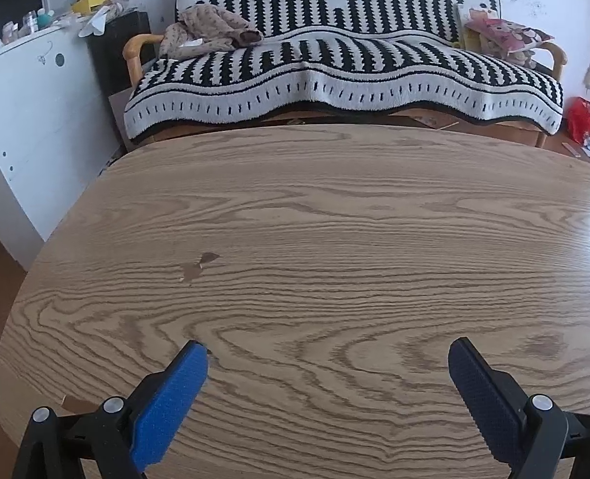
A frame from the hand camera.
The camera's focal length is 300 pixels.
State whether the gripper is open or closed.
The gripper is open.
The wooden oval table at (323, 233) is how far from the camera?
about 28.6 centimetres
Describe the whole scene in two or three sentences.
A wooden table with a visible grain and a small worn patch fills most of the view, with two blue-padded gripper fingers reaching in from the bottom. Behind it is a wooden-armed sofa draped in a black and white patterned cover, with some cloth and other items lying on it. A white cabinet with things on top stands at the left.
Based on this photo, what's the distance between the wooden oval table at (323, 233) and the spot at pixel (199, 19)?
about 122.2 centimetres
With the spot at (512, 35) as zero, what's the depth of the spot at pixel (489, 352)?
about -57.3 centimetres
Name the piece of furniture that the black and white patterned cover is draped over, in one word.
Sofa
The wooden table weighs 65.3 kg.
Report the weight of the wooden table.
The wooden table weighs 65.3 kg.
